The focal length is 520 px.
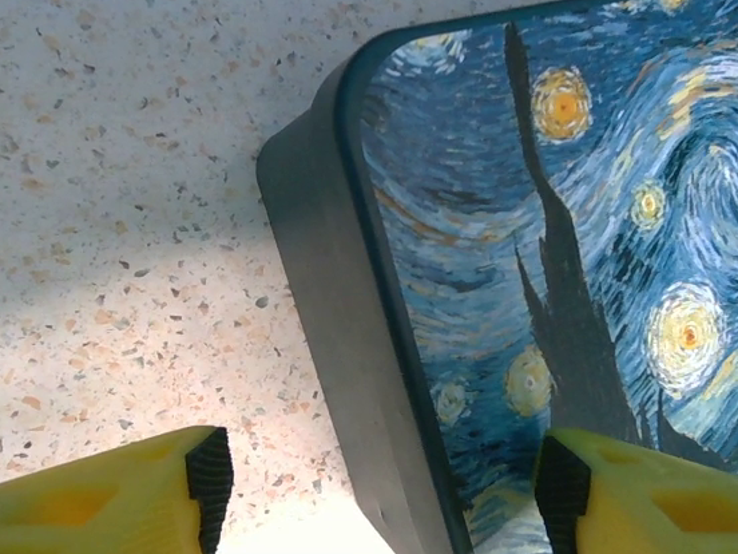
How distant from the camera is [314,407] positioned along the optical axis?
6.01 inches

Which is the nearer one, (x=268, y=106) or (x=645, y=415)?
(x=645, y=415)

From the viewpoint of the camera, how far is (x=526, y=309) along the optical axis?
8.6 cm

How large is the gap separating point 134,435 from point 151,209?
58mm

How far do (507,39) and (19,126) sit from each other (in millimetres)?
109

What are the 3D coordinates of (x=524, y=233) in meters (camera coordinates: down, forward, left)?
(-0.007, 0.085, -0.025)

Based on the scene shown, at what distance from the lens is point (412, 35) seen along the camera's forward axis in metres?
0.075

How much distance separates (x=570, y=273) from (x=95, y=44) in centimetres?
12.0

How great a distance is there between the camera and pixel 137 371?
0.437 ft

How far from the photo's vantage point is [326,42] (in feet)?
0.477

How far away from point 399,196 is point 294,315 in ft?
0.261

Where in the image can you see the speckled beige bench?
(107,143)

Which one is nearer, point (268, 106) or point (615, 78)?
point (615, 78)

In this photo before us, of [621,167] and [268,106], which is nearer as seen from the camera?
[621,167]

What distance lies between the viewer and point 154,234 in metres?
0.132

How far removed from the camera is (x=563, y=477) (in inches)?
3.24

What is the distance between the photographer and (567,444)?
0.082 meters

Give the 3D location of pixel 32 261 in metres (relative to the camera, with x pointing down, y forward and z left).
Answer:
(-0.004, 0.122, 0.079)
